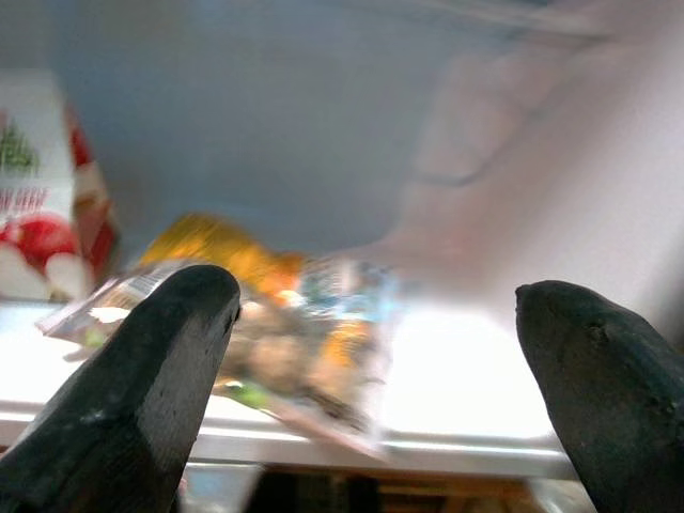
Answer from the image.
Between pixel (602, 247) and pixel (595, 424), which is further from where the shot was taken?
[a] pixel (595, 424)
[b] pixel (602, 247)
b
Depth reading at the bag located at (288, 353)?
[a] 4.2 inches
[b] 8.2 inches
b
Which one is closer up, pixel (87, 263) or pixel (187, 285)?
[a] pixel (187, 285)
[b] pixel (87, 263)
a
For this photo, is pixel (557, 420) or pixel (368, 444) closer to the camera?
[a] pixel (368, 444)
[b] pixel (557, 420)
b
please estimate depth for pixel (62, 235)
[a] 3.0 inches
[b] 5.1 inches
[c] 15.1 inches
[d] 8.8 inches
d
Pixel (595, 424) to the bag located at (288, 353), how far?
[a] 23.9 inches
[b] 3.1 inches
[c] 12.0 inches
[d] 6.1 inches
d
